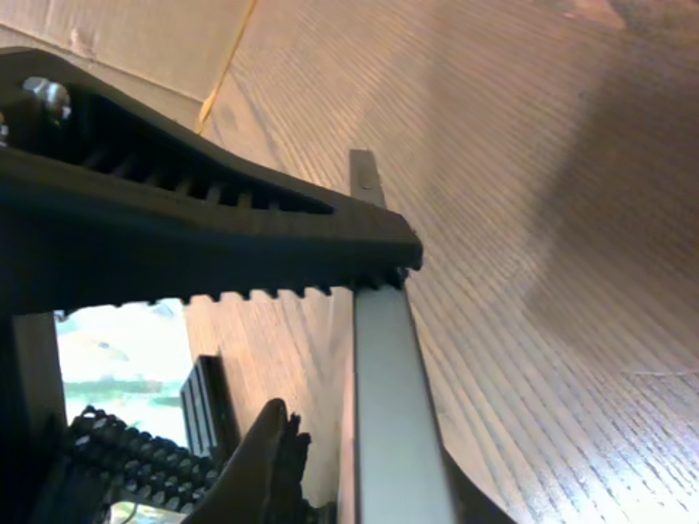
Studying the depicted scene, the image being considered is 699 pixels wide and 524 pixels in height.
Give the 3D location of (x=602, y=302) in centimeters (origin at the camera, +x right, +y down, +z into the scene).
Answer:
(10.0, 1.6, 19.5)

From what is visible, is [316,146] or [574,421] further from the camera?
[316,146]

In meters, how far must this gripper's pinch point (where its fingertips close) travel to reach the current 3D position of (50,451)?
0.067

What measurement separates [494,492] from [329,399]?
0.132 meters

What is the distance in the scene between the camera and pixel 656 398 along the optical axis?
174 mm

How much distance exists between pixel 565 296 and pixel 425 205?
0.342ft

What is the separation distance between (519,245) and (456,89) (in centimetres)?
11.2

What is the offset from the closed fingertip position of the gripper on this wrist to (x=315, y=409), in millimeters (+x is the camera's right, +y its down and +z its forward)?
(-17, 69, 236)

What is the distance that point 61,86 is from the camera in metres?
0.068

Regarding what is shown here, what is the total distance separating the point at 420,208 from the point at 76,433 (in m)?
0.221

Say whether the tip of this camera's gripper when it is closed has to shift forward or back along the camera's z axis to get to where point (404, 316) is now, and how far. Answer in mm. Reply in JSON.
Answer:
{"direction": "back", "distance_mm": 31}

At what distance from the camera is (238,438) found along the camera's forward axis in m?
0.410

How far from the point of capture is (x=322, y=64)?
43.7 centimetres

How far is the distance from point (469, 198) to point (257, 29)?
0.479 metres

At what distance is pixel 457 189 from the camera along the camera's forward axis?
0.887 feet

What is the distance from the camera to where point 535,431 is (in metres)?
0.205

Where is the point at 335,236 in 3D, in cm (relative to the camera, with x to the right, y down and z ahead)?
(-0.2, -0.4, 6.5)

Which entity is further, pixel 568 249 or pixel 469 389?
pixel 469 389

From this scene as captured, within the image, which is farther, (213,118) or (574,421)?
(213,118)

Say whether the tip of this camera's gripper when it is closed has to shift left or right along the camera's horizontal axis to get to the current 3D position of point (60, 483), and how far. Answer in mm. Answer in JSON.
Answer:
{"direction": "left", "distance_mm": 62}

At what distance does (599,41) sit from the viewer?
8.72 inches

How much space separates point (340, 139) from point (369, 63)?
0.062 metres

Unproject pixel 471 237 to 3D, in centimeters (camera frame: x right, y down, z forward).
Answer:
(6.4, -1.3, 25.5)

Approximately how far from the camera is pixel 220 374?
1.527 feet

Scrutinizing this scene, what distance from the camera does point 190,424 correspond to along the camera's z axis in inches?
17.65

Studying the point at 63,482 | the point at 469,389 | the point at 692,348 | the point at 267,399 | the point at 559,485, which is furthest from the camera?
the point at 267,399

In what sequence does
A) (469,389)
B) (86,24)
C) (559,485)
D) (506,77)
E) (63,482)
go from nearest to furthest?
(63,482) → (559,485) → (469,389) → (506,77) → (86,24)
